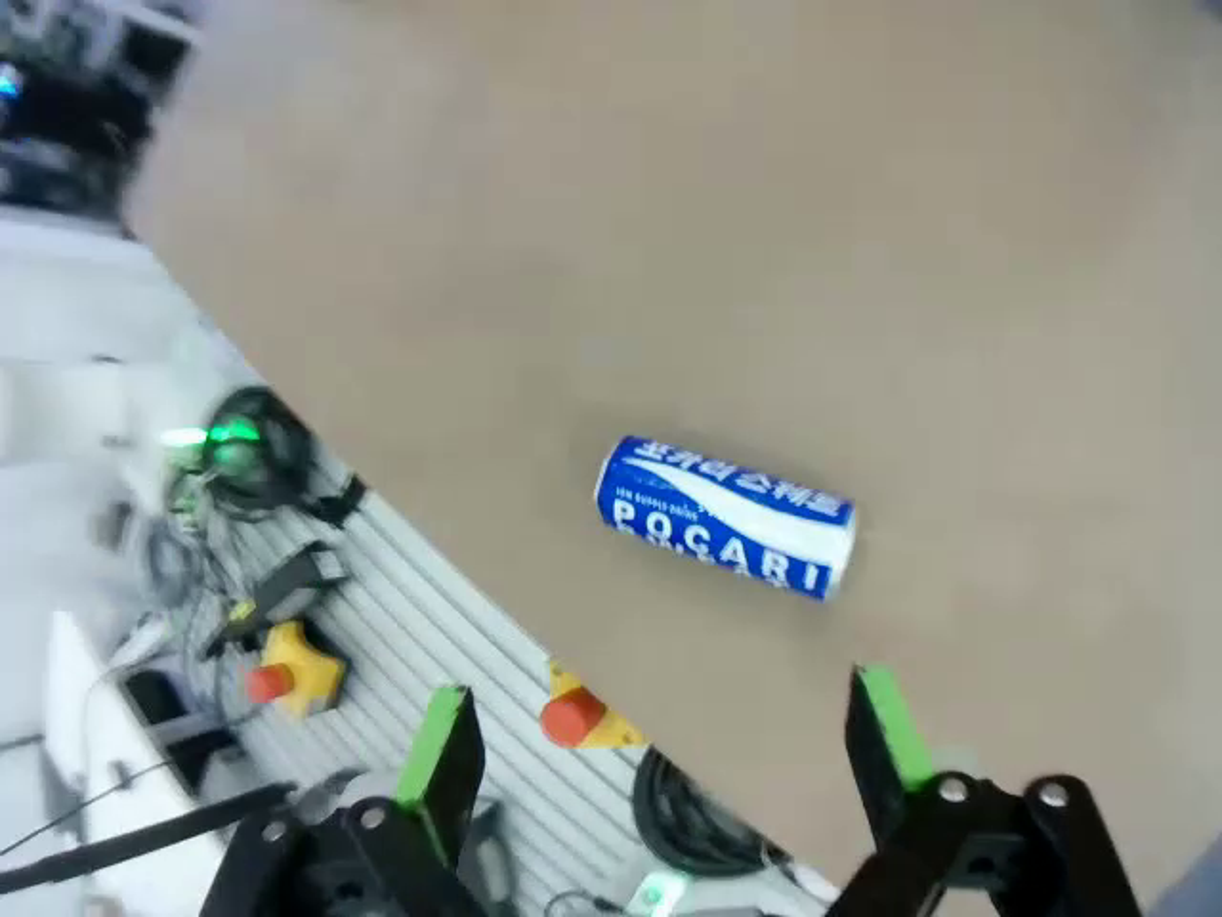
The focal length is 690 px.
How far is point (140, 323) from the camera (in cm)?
160.2
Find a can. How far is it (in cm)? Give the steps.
Pixel: (726, 518)
Endpoints: (601, 473), (849, 556)
Apparent span = √((849 − 601)² + (556 − 473)²) = 262 px
Physical span ≈ 13.7 cm
Depth = focal length × physical span ÷ apparent span = 690 × 13.7 ÷ 262 = 36.1 cm
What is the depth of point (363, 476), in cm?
50.5
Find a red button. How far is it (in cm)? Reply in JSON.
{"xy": [571, 719], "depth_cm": 46.7}
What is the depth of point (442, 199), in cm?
46.9
